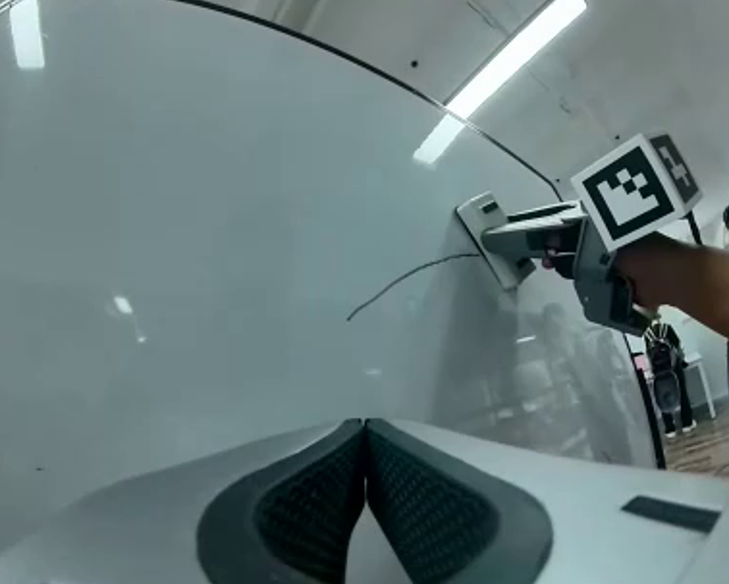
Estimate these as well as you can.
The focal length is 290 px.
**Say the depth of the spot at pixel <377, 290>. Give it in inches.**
10.3 in

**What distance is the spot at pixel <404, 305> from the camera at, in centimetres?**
27.1 cm

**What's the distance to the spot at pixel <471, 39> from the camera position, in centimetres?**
175.1 cm

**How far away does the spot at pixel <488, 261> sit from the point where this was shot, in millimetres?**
318 mm

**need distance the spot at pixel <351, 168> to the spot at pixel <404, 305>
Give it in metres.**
0.166 m

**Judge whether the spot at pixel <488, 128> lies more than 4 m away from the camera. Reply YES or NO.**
NO

